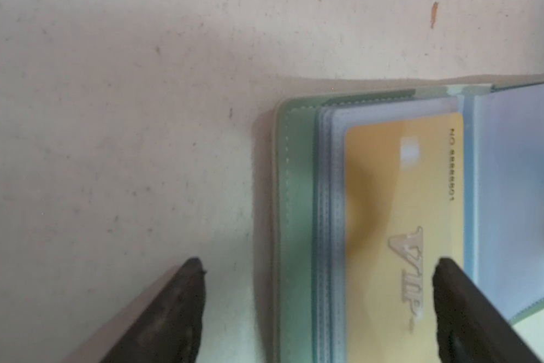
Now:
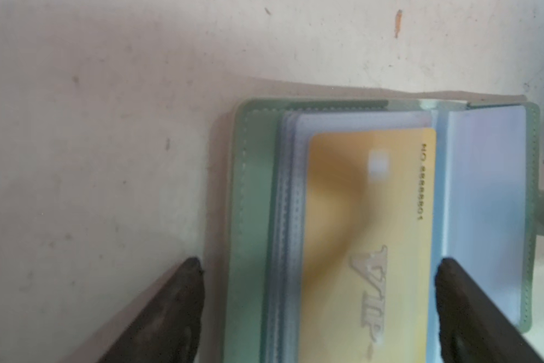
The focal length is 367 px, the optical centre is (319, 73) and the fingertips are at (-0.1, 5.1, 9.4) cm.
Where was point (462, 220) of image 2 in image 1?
[492, 197]
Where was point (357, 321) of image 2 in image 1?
[398, 297]
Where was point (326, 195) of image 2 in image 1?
[362, 184]
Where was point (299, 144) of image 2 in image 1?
[335, 137]
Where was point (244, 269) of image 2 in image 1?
[292, 253]
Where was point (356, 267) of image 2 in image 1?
[394, 248]
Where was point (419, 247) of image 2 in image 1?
[453, 226]
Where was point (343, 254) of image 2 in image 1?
[381, 237]
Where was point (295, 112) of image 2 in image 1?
[330, 107]
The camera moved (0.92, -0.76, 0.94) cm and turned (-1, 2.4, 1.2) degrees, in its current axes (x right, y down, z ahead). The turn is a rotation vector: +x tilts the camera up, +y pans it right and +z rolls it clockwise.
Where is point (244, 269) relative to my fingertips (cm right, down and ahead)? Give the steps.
In image 1: (292, 253)
Lens distortion: small
Without the rotation = (292, 253) rotated by (1, -2.4, -1.2) degrees = (280, 246)
Shift in x = 280 - 244 = 36 px
Pixels from centre = 280 - 319 = -39 px
Depth = (focal length · move right - pixels from centre · move ahead) / shift = (367 · 0.92 - (-39) · 0.94) / 36 = (337.64 - (-36.66)) / 36 = 374.3 / 36 = 10.4 cm
Right of the camera ≈ -2.1 cm
Down from the camera ≈ 5.2 cm
Offset = (right, down, depth) - fingertips = (-2.1, 5.2, 10.4) - (-0.1, 5.1, 9.4) = (-2.0, 0.1, 1.0) cm
Between the fingers? maybe
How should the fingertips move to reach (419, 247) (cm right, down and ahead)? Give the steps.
In image 1: (453, 226)
Lens distortion: small
Without the rotation = (453, 226) rotated by (1, -2.4, -1.2) degrees = (438, 214)
Shift in y = 214 - 247 = -33 px
Pixels from centre = 214 - 73 = 141 px
Depth = (focal length · move down - pixels from centre · move ahead) / shift = (367 · (-0.76) - 141 · 0.94) / (-33) = (-278.92 - 132.54) / (-33) = -411.46 / (-33) = 12.5 cm
Right of the camera ≈ 3.4 cm
Down from the camera ≈ 5.5 cm
Offset = (right, down, depth) - fingertips = (3.4, 5.5, 12.5) - (-0.1, 5.1, 9.4) = (3.5, 0.4, 3.1) cm
Between the fingers? no
